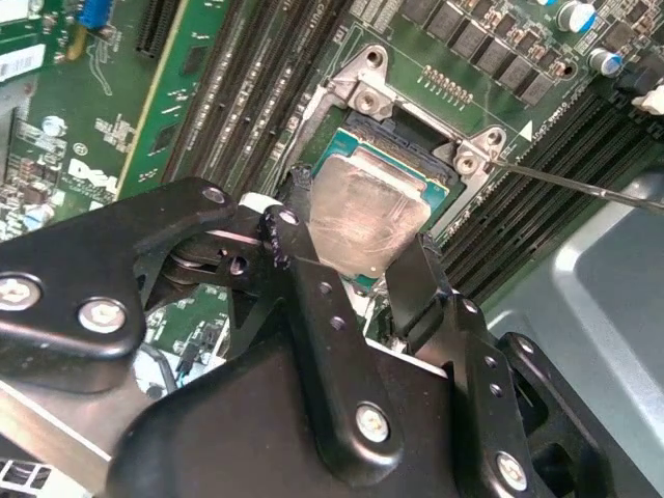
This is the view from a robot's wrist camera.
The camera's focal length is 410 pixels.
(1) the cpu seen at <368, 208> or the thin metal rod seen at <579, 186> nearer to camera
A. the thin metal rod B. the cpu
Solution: A
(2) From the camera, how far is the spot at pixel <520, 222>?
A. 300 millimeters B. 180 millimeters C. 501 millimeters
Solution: B
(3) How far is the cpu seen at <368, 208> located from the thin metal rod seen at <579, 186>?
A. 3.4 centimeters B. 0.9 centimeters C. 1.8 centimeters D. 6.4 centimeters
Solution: D
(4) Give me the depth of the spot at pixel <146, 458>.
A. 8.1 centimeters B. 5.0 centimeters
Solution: B
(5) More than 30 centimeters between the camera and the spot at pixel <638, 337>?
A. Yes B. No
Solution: B
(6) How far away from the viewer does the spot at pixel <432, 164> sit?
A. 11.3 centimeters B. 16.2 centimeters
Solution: B
